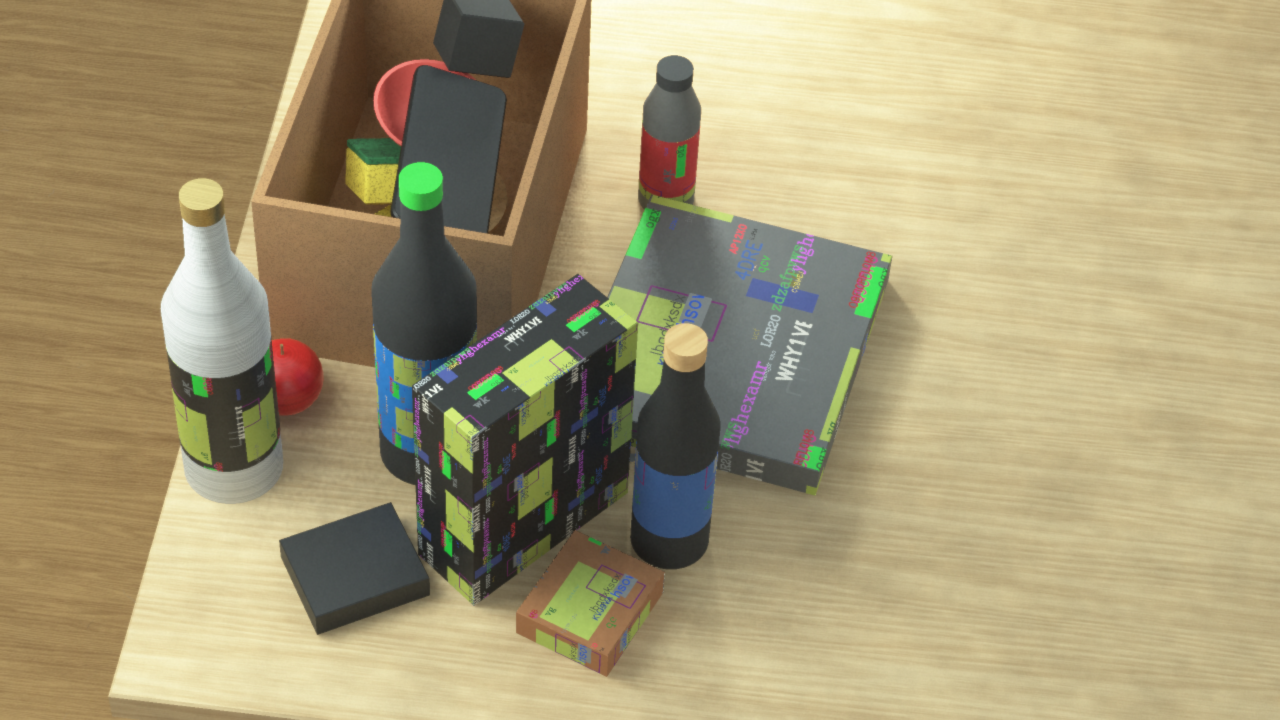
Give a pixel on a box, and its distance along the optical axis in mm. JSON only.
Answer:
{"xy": [757, 327], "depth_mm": 2134}

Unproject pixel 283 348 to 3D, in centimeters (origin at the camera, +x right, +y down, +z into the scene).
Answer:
(-27.4, -0.9, 206.0)

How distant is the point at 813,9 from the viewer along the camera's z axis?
2.42 metres

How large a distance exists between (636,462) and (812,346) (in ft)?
0.77

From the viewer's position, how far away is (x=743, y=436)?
6.764ft

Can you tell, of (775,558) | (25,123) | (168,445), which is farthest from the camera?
(25,123)

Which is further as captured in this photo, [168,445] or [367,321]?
[168,445]

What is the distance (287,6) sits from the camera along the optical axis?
3413mm

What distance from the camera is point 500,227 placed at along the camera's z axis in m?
2.23

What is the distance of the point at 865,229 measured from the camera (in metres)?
2.25

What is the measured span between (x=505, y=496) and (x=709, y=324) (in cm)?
29.1

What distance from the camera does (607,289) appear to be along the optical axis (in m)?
2.19

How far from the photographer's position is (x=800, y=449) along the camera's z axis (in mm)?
2056

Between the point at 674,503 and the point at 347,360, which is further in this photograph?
the point at 347,360

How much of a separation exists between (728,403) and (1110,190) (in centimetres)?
43.3

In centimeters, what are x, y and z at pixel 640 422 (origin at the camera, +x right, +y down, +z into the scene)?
(0.0, 4.5, 192.4)

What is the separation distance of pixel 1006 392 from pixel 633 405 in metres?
0.30

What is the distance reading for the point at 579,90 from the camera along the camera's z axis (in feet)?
7.28
